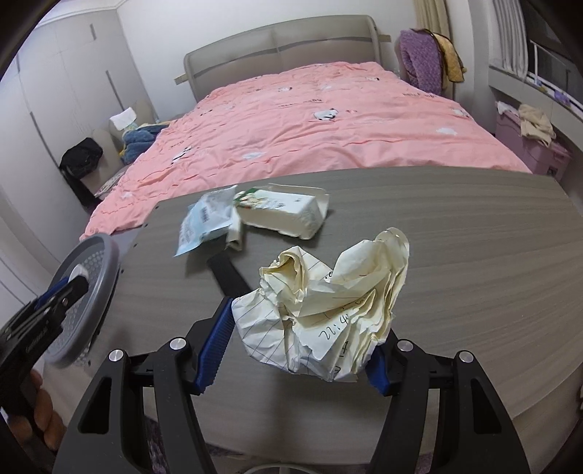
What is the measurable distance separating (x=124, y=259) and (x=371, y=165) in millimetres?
493

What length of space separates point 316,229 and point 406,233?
89 mm

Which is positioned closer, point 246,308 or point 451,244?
point 246,308

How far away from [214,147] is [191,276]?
606mm

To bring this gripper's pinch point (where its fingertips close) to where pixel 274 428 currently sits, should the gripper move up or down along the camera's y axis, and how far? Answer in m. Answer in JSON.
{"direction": "down", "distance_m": 0.090}

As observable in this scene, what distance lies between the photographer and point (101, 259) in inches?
13.29

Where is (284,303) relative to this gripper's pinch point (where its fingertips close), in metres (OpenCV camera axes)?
(-0.004, -0.010, -0.030)

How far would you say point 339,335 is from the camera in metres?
0.077

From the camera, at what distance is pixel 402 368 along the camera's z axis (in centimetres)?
6.4

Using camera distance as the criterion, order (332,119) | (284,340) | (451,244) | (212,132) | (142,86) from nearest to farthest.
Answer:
(284,340), (451,244), (332,119), (212,132), (142,86)

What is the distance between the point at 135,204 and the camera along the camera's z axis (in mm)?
613

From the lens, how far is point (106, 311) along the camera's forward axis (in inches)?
8.31

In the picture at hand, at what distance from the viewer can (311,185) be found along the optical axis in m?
0.273

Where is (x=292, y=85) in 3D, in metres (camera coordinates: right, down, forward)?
(-0.001, -1.068, 1.224)

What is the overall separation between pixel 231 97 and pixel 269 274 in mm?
1782

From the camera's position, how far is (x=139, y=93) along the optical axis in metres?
1.663

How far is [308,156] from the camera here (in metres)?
0.475

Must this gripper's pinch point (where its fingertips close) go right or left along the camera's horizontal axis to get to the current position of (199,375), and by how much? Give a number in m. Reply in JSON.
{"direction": "left", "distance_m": 0.033}

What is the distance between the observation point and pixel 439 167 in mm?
251

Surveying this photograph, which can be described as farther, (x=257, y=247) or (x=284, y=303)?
(x=257, y=247)

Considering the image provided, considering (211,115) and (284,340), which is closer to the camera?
(284,340)

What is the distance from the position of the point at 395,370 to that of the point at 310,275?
0.051m

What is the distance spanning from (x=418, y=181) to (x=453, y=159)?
0.964 ft

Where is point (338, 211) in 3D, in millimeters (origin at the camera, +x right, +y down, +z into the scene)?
(50, -35, 234)

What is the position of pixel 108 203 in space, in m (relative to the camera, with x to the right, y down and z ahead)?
(-0.802, -0.180, 0.719)

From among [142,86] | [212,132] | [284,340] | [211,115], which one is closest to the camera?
[284,340]

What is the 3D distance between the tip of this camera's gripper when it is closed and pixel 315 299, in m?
0.049
